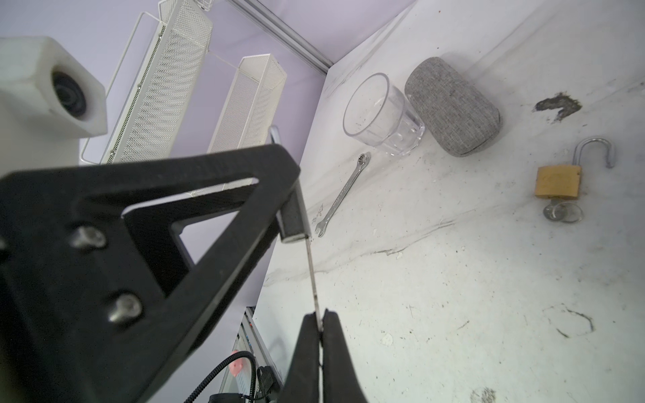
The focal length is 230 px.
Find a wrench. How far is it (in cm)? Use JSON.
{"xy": [363, 158], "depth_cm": 40.9}
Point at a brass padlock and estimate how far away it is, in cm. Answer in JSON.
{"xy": [558, 178], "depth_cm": 18.1}
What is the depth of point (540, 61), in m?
0.226
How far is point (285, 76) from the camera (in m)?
0.528
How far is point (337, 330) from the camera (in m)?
0.080
